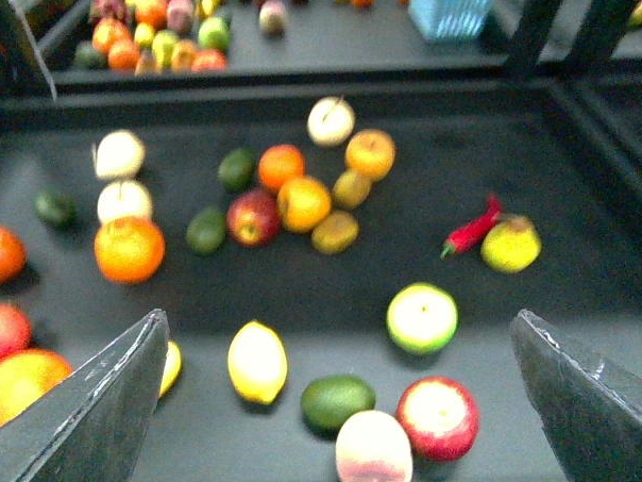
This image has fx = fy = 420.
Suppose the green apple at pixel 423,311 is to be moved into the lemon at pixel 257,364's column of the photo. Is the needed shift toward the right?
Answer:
no
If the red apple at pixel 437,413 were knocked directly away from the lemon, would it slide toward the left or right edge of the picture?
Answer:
right
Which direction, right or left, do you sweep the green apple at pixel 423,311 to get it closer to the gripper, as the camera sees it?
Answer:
left
